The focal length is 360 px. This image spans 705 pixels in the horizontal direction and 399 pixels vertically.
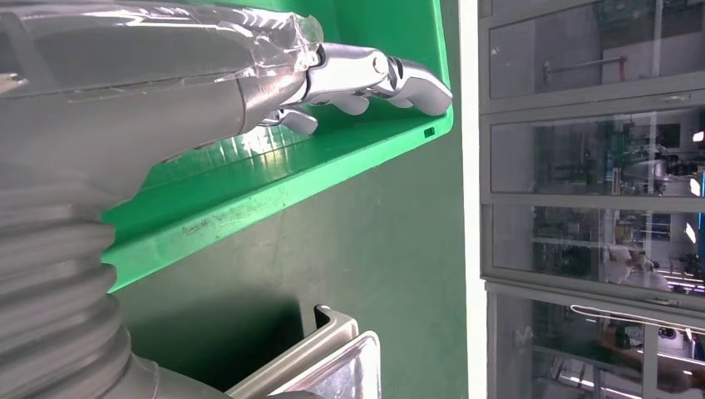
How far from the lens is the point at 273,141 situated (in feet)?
1.13

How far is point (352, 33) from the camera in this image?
0.39 meters

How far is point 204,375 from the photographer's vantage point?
0.30 metres
